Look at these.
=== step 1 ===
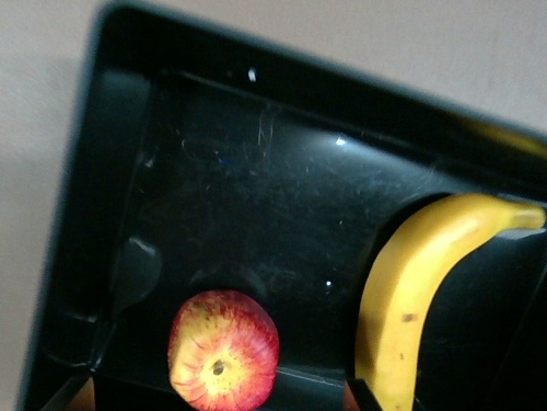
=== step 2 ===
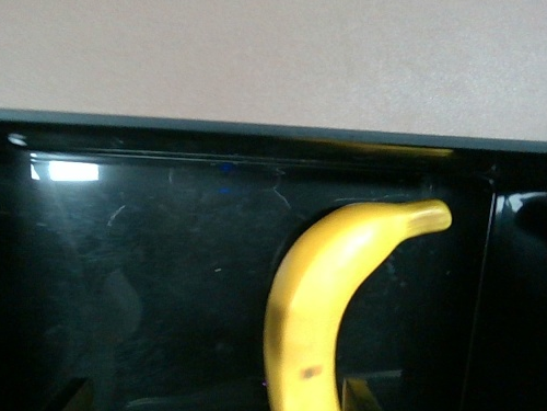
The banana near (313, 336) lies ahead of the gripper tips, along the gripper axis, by 47mm.
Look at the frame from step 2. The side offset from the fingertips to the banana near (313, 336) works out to 44mm right.
